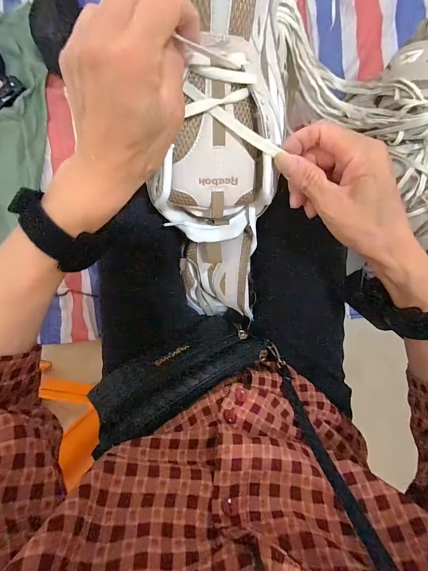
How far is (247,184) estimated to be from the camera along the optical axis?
0.255m

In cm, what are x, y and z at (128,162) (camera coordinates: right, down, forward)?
(-5.8, -8.3, 19.1)

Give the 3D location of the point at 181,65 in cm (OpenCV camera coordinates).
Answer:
(-2.1, -14.0, 17.9)

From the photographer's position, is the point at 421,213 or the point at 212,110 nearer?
the point at 212,110

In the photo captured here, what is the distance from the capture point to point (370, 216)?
0.673 ft

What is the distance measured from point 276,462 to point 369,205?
0.723ft

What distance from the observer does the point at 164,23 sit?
0.154 metres

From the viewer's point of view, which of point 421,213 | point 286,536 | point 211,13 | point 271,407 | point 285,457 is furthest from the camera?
point 421,213

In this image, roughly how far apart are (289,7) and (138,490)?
663 millimetres

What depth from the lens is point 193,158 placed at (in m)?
0.237

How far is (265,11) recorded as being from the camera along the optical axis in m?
0.218

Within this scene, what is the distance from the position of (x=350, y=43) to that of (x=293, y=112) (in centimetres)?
32.7

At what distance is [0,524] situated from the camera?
0.576 ft

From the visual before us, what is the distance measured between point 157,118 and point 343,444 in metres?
0.361

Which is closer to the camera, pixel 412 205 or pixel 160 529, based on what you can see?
pixel 160 529

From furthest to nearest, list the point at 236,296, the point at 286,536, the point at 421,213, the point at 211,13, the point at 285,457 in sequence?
1. the point at 421,213
2. the point at 236,296
3. the point at 285,457
4. the point at 286,536
5. the point at 211,13

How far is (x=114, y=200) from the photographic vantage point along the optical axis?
0.208m

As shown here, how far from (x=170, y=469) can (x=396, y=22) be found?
1.074 m

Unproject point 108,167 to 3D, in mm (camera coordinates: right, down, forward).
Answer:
(-72, -81, 194)

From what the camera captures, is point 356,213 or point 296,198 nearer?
point 356,213

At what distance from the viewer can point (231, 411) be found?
0.289 meters

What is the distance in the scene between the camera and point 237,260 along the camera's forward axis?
32.9 cm

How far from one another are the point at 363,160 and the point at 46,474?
32.5 cm
